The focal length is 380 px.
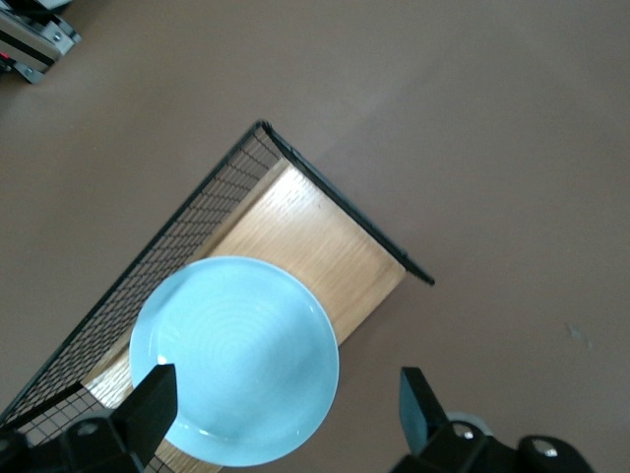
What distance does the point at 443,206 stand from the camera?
1.594 ft

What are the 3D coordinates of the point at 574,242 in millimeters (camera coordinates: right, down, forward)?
(325, 6, 477)

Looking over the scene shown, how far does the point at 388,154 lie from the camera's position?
1.600 ft

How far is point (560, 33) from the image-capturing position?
0.469 metres

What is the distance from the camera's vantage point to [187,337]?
1.111 ft

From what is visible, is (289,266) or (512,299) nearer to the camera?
(289,266)

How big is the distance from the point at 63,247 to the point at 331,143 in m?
0.391

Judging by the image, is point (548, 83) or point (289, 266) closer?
point (289, 266)

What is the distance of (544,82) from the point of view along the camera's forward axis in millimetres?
472

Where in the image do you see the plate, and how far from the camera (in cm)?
[233, 360], 33.8 cm

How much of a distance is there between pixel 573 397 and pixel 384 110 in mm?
440

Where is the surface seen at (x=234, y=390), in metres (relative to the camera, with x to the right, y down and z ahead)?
(-0.073, 0.136, 0.337)

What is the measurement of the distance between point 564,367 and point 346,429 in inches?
11.50

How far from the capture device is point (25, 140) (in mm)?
515

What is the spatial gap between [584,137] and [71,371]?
2.013 feet

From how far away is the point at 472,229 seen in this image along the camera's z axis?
1.589 ft

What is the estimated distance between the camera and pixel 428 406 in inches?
4.63
